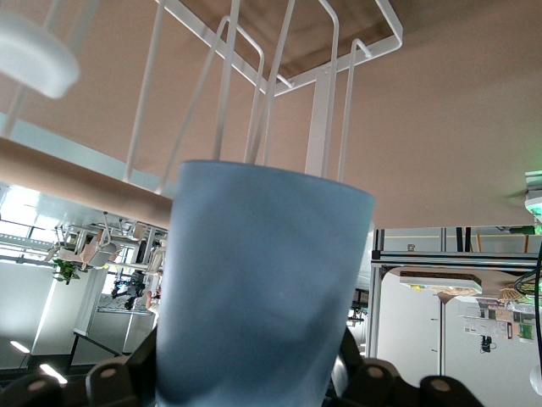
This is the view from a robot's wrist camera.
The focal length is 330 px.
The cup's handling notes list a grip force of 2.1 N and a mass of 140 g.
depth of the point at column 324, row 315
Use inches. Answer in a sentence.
Along the camera's viewing axis, the point at column 324, row 315 is 4.2 in out.
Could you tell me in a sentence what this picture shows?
A blue cup is held in a dark gripper near a white pronged rack on a tan surface, with a cluttered room appearing upside down in the background.
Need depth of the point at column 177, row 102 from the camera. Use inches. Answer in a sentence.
In camera coordinates, the point at column 177, row 102 has a depth of 14.5 in.
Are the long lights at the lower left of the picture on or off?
They are on.
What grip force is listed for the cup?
The listed grip force is 2.1 N.
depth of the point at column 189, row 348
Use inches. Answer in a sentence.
The camera depth at the point at column 189, row 348 is 4.0 in.
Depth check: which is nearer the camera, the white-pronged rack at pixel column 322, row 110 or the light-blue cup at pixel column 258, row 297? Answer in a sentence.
In the comparison between the white-pronged rack at pixel column 322, row 110 and the light-blue cup at pixel column 258, row 297, the closer to the camera is the light-blue cup.
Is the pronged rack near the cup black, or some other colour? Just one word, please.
White
